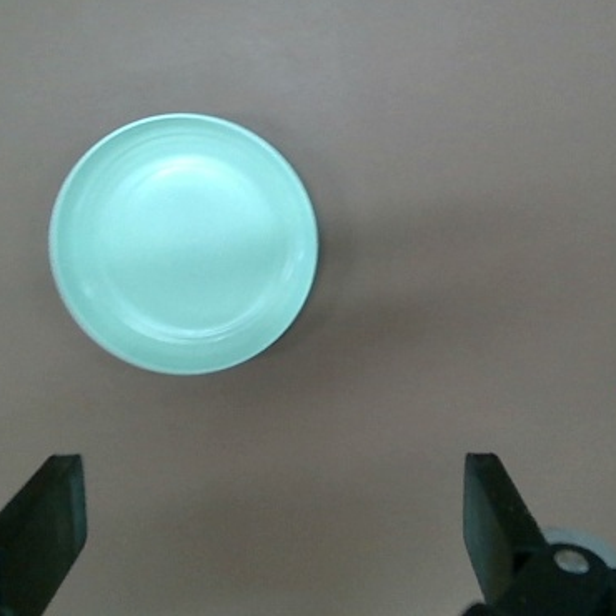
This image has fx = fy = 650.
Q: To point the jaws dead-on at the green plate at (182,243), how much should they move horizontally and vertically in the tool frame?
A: It needs 0.093 m left and 0.018 m up.
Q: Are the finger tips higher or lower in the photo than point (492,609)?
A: The finger tips are higher in the photo.
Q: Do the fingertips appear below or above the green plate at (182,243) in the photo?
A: In the photo, the fingertips are below the green plate at (182,243).
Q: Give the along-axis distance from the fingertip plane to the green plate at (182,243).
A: Close to 0.332 m.
